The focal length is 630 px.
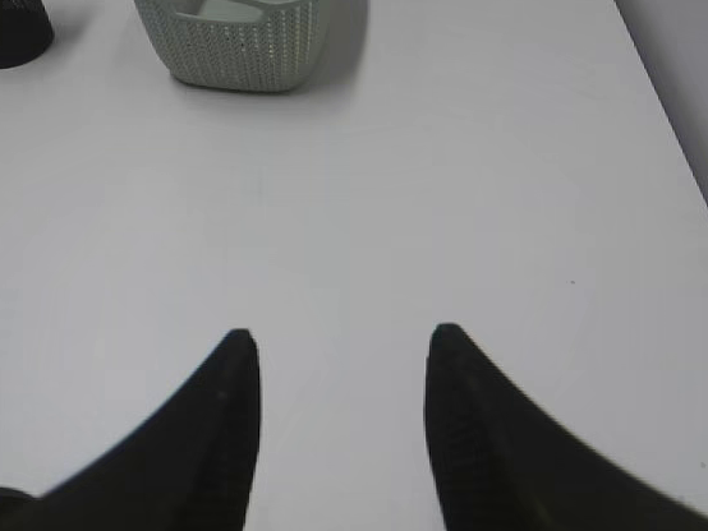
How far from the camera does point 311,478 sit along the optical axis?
13.07 inches

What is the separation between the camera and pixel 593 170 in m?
0.468

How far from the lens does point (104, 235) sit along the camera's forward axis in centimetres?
42.0

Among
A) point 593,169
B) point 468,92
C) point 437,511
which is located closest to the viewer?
point 437,511

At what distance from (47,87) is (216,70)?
0.141 metres

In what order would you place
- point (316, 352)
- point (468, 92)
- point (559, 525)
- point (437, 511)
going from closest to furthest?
1. point (559, 525)
2. point (437, 511)
3. point (316, 352)
4. point (468, 92)

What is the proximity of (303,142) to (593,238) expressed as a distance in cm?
22.1

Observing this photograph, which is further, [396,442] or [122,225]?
[122,225]

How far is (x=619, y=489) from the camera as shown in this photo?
0.071 m

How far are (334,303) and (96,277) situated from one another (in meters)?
0.152

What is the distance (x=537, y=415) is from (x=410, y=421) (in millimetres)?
270

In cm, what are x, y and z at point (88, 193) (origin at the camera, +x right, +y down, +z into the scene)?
(-18.6, -5.1, 44.1)

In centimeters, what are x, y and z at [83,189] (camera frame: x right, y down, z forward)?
(-19.0, -5.4, 44.3)

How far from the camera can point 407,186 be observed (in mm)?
453

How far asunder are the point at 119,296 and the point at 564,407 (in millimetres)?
274

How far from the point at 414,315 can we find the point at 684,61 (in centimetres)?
33.5

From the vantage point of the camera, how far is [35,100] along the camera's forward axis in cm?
49.5

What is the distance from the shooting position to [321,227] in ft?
1.406

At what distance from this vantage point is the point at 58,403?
1.153 feet

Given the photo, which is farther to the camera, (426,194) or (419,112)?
(419,112)

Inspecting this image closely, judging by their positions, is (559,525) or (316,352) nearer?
(559,525)

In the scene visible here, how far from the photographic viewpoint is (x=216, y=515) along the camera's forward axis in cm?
8.6

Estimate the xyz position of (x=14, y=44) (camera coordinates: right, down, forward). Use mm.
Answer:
(-276, -181, 509)
